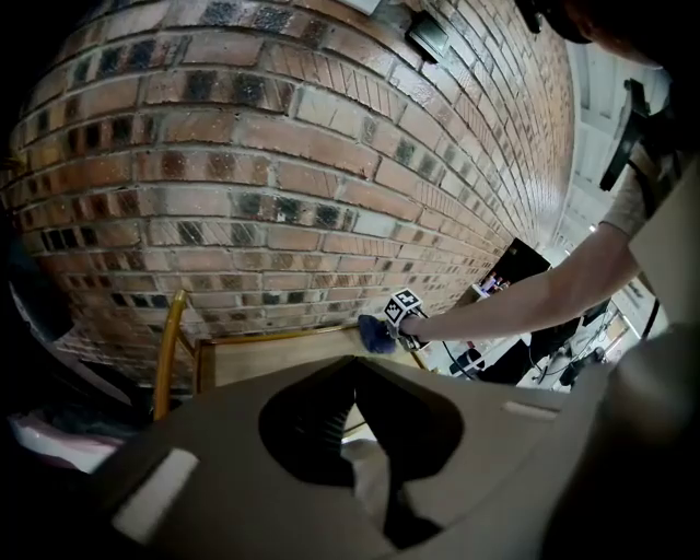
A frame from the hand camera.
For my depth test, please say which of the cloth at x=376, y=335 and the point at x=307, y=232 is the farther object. the cloth at x=376, y=335
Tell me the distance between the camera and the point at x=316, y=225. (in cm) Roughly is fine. approximately 33cm
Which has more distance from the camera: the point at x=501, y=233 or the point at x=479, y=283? the point at x=479, y=283
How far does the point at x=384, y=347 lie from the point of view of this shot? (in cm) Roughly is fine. approximately 49cm
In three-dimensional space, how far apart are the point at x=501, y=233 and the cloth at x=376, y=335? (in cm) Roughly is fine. approximately 97cm
